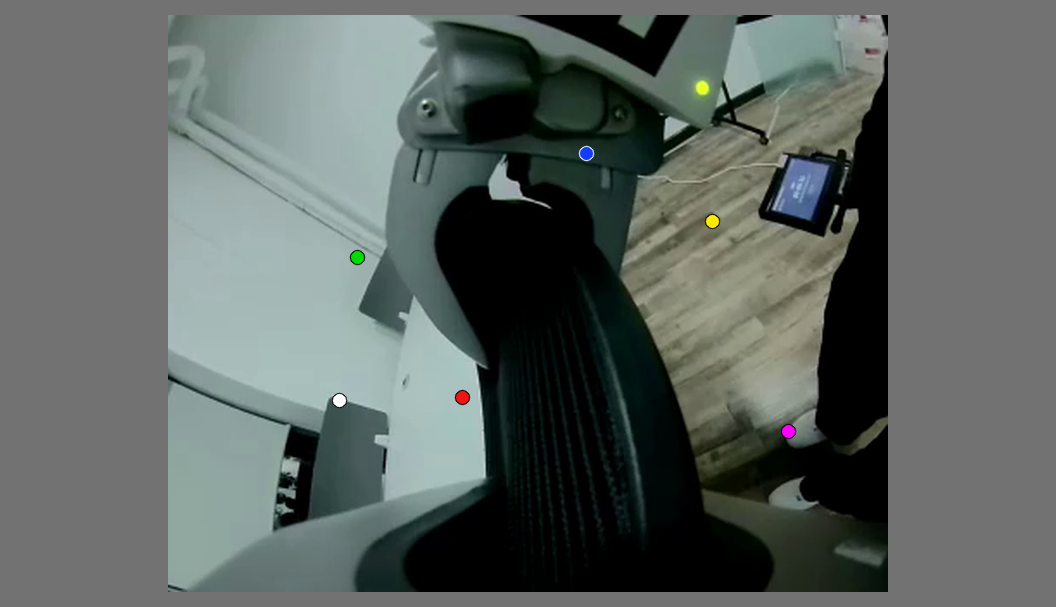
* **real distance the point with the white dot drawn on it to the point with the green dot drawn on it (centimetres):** 100.9
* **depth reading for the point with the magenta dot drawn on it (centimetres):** 60.8
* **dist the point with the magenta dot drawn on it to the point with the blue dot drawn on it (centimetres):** 119.4
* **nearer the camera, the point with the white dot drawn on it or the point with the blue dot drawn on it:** point with the blue dot drawn on it
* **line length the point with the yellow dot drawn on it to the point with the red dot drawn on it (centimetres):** 160.7
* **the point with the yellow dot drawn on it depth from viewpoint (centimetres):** 131.7
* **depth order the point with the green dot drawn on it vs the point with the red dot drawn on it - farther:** point with the green dot drawn on it
